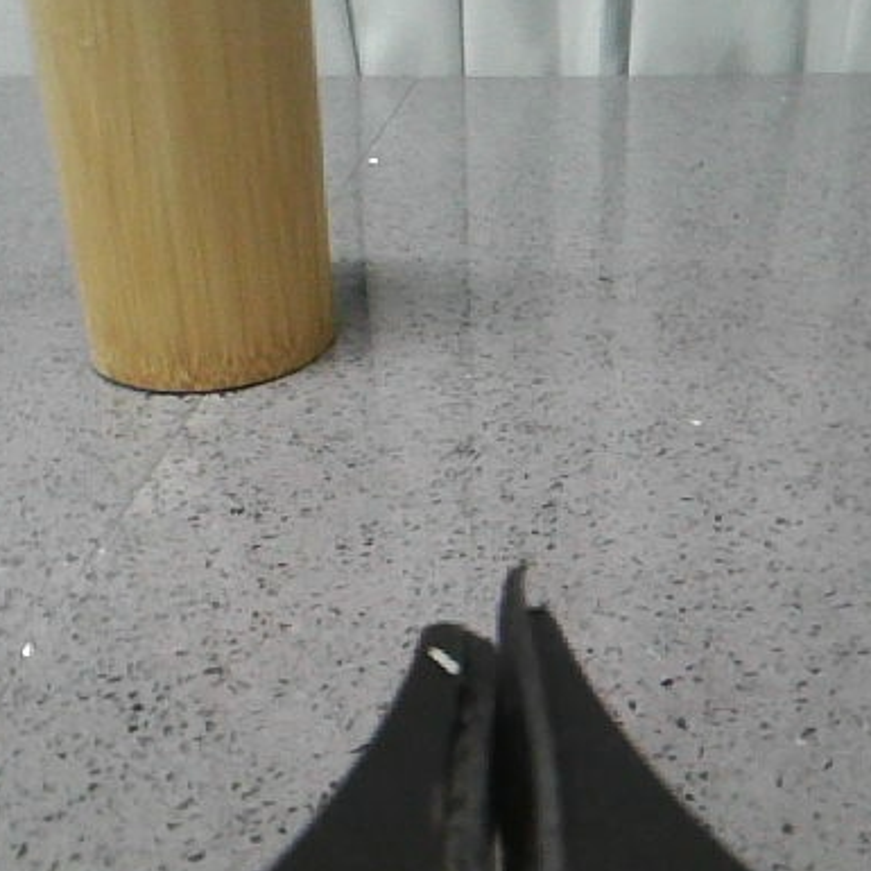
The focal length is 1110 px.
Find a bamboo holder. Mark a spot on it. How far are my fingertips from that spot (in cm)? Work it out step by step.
Where the fingertips would meet: pixel (499, 704), depth: about 11.7 cm
Bamboo holder: pixel (168, 16), depth: about 29.3 cm
Ahead = object depth - fingertip depth = 29.3 - 11.7 = 17.6 cm
Right of the fingertips: about -8.2 cm
Down from the fingertips: about -13.2 cm
Total distance = sqrt(ahead^2 + right^2 + down^2) = sqrt(17.6^2 + (-8.2)^2 + (-13.2)^2) = 23.5 cm
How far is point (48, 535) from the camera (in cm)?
27.8
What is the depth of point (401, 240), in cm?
46.5
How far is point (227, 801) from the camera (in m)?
0.20
